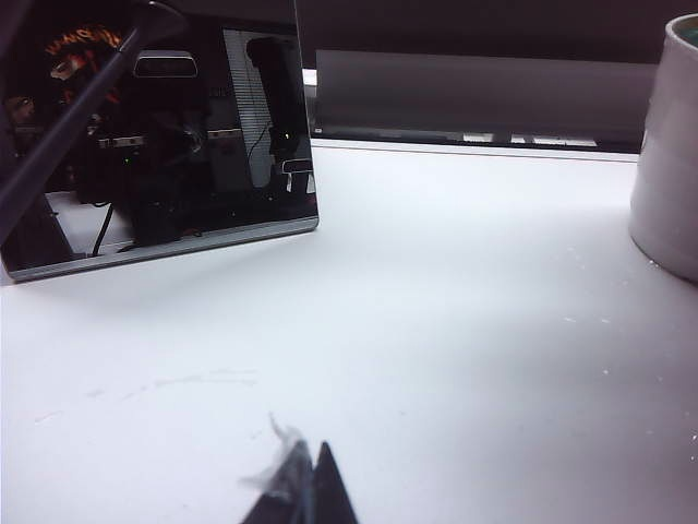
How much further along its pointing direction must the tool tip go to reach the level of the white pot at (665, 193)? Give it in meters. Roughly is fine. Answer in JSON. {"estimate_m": 0.23}
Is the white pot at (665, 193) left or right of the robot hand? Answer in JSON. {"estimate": "right"}
